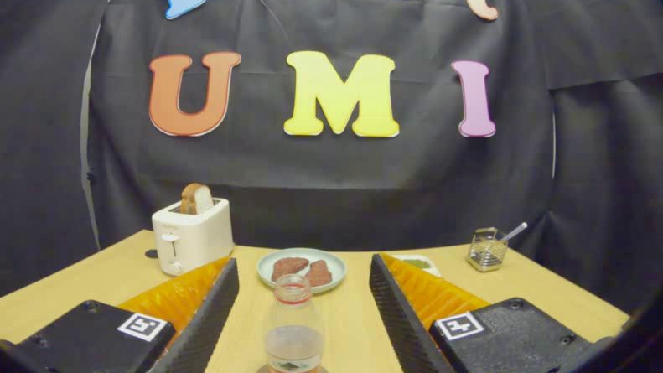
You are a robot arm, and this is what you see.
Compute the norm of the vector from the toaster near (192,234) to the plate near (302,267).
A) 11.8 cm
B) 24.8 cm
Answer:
B) 24.8 cm
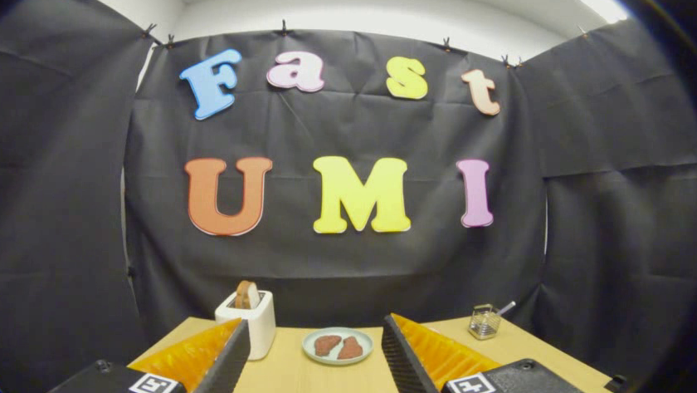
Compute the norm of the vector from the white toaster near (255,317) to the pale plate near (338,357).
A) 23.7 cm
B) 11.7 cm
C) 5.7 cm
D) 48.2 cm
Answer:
A) 23.7 cm
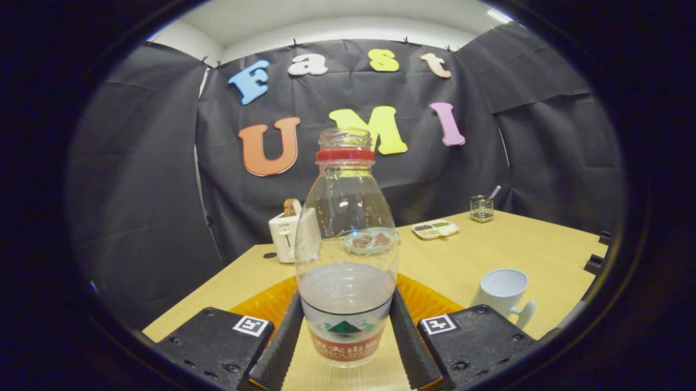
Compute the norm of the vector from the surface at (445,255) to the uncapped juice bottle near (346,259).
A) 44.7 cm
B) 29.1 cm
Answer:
A) 44.7 cm
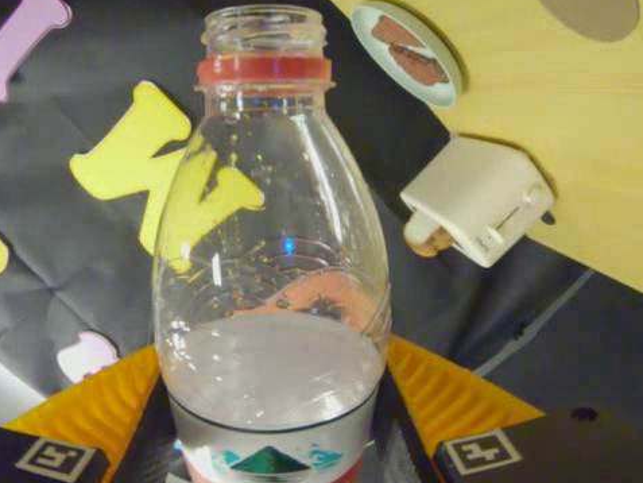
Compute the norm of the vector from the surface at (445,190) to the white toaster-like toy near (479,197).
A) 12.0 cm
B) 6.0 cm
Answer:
B) 6.0 cm
